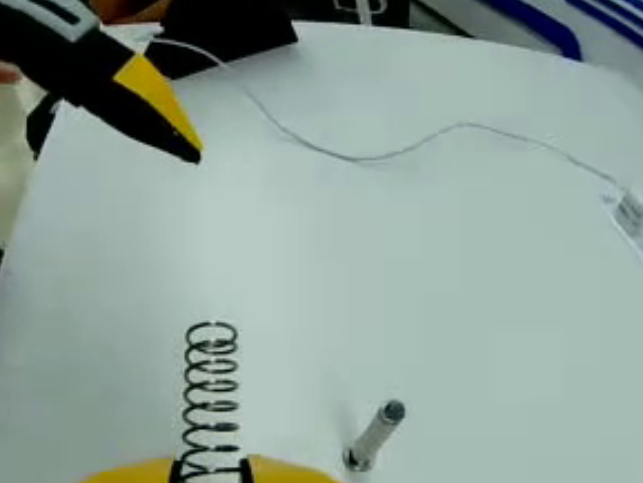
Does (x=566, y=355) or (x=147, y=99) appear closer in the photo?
(x=147, y=99)

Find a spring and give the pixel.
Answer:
(208, 390)

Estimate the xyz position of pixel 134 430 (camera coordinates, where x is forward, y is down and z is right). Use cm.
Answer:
(21.4, 9.9, -9.2)

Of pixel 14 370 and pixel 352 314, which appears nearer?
pixel 14 370

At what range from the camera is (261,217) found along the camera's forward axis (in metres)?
0.35

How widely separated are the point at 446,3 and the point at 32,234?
13.498ft

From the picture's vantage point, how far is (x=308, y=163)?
412 millimetres

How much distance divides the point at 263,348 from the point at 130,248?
12.1 cm

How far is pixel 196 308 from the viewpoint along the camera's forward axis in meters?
0.28

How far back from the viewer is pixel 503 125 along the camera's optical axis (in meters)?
0.55

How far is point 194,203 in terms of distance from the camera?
0.35 meters

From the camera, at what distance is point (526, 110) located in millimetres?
602

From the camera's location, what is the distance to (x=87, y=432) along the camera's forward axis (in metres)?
0.21

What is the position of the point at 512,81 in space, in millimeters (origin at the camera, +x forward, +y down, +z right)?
(683, -249, 319)

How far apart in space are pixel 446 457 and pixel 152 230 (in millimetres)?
247

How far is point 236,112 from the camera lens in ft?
1.53

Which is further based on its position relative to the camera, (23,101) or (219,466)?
(23,101)

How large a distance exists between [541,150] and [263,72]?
1.162 feet
